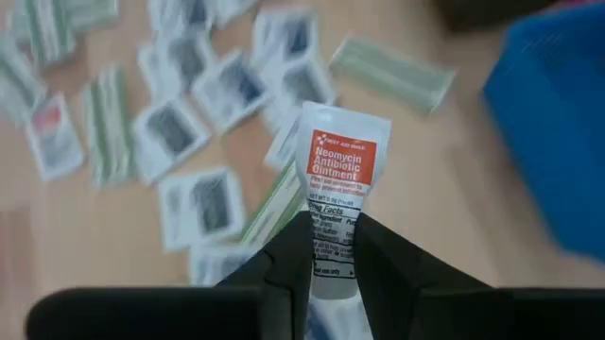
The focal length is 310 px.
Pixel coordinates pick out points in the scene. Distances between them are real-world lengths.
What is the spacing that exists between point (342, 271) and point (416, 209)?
0.408 ft

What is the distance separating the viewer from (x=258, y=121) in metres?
0.228

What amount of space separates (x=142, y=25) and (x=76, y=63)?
0.060 metres

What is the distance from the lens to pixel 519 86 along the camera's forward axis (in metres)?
0.182

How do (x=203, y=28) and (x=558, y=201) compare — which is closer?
(x=558, y=201)

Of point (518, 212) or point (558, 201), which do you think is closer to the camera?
point (558, 201)

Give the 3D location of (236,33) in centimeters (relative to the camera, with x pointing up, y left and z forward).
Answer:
(11.2, 5.3, 24.8)

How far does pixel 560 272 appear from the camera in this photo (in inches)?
7.78

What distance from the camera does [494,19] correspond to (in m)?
0.229

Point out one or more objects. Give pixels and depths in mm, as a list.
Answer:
- white ointment packet [337,179]: 101 mm

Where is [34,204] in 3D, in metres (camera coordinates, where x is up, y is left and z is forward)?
(-0.023, 0.186, 0.212)

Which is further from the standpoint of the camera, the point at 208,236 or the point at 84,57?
the point at 84,57

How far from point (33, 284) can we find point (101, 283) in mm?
44

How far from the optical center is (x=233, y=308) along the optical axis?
35mm

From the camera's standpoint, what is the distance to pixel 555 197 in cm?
18.4

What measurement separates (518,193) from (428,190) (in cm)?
6.3

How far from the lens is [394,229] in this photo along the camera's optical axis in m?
0.206

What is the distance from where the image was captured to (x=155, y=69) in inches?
9.40
